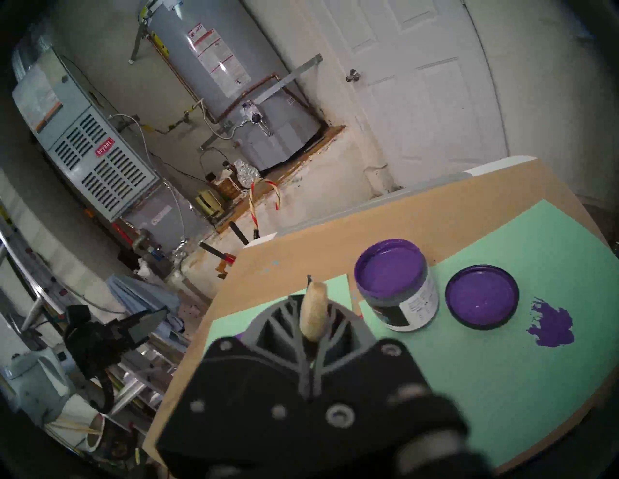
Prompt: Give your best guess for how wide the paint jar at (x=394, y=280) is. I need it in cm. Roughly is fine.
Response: 7 centimetres wide.

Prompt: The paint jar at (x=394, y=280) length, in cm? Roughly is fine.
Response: 10 centimetres, roughly.

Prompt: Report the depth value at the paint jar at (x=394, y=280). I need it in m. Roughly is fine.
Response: 0.23 metres.

